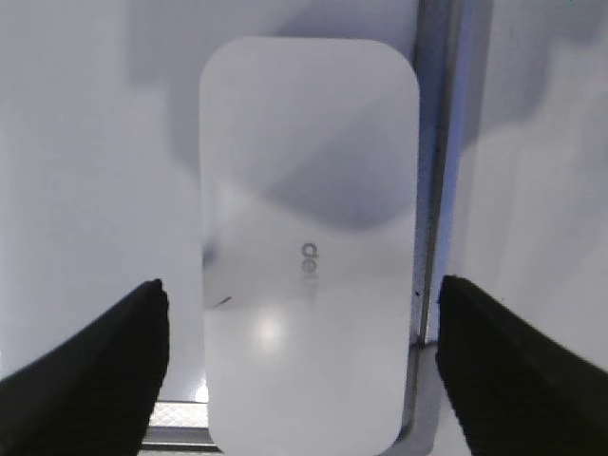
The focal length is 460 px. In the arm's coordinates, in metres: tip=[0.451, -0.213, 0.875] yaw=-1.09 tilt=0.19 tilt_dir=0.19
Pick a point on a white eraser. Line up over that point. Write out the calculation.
White eraser: at (310, 190)
Where the gripper would land: (297, 282)
Gap right in the picture ~ 0.004 m
Gap up in the picture ~ 0.027 m
Picture right, in the arm's axes = (cos(yaw), sin(yaw)) = (cos(-1.09), sin(-1.09)) = (0.462, -0.887)
Picture up, in the arm's axes = (-sin(yaw), cos(yaw)) = (0.887, 0.462)
Move = gap right * picture right + gap up * picture up = 0.004 * (0.462, -0.887) + 0.027 * (0.887, 0.462) = (0.026, 0.009) m
Target = tip + move = (0.451, -0.213) + (0.026, 0.009) = (0.477, -0.204) m
Distance to move = sqrt(0.026**2 + 0.009**2) = 0.028 m
Already lined up (within 0.02 m)? 0.028 >= 0.02, so no
